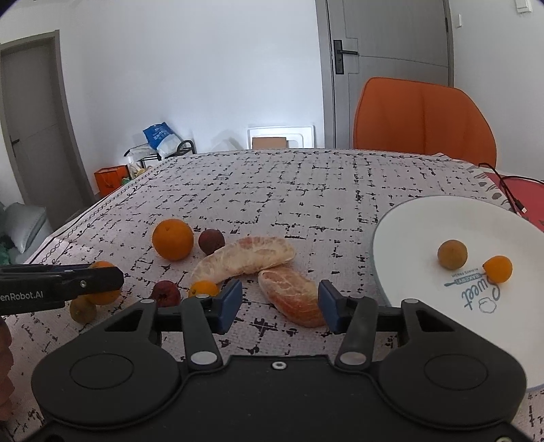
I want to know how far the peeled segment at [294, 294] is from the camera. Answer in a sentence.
The peeled segment at [294, 294] lies at roughly 17.1 centimeters from the camera.
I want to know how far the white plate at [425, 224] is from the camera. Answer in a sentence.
The white plate at [425, 224] lies at roughly 20.8 centimeters from the camera.
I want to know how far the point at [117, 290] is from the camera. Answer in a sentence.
The point at [117, 290] lies at roughly 16.8 centimeters from the camera.
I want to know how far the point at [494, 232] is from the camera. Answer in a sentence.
The point at [494, 232] lies at roughly 18.7 centimeters from the camera.
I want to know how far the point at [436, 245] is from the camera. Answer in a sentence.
The point at [436, 245] lies at roughly 19.9 centimeters from the camera.
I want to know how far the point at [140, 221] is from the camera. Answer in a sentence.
The point at [140, 221] lies at roughly 30.3 centimeters from the camera.
